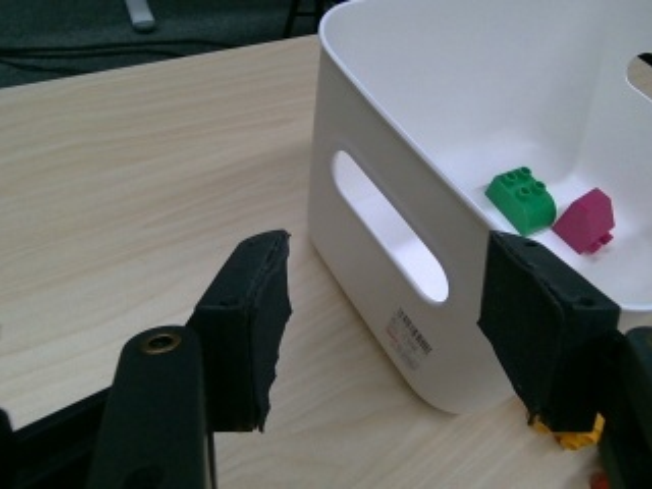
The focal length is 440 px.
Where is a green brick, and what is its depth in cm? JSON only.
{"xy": [522, 200], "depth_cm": 32.9}
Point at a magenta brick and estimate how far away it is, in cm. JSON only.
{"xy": [587, 219], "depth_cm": 32.0}
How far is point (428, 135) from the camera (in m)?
0.33
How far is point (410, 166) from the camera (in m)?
0.16
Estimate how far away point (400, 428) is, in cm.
24.3
